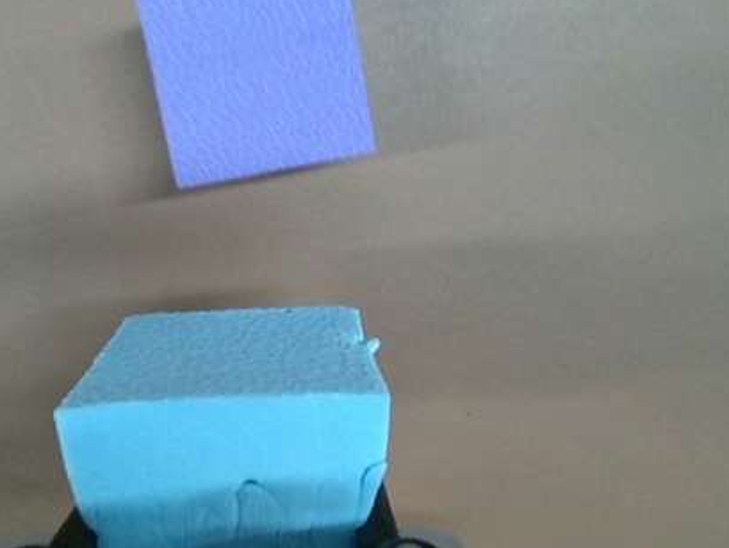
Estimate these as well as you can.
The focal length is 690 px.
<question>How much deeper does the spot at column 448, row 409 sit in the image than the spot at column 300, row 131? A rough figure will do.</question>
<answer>Around 9 centimeters</answer>
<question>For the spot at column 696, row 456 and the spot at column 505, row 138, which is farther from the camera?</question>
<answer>The spot at column 696, row 456</answer>
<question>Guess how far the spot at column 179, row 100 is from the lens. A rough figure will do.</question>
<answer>Around 19 centimeters</answer>
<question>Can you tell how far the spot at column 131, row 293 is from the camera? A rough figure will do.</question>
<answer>Around 26 centimeters</answer>
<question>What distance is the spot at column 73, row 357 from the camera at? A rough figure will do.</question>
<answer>Around 27 centimeters</answer>
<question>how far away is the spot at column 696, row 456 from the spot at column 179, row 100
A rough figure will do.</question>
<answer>Around 26 centimeters</answer>
